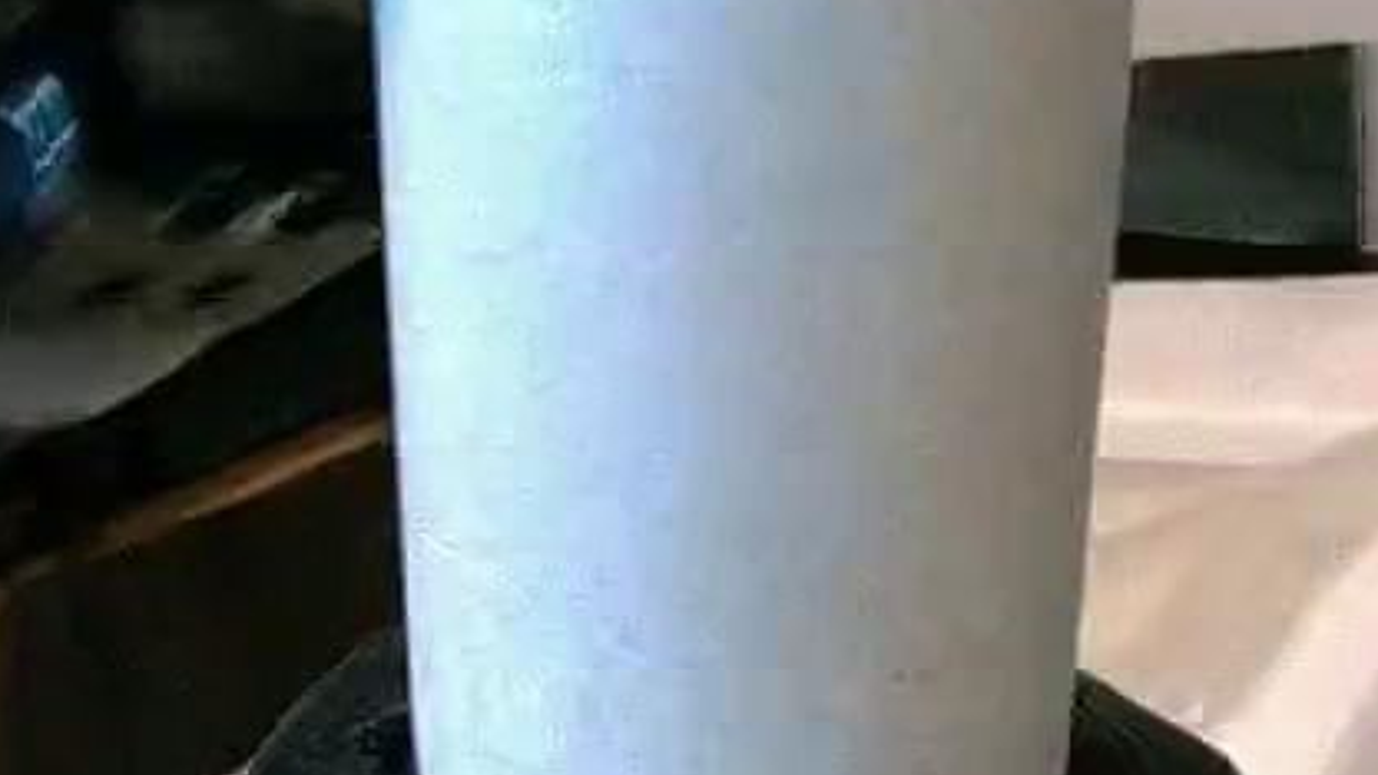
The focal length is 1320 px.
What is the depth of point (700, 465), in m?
0.065
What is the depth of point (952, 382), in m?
0.065
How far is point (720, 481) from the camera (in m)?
0.065
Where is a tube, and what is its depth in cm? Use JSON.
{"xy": [756, 48], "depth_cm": 5.9}
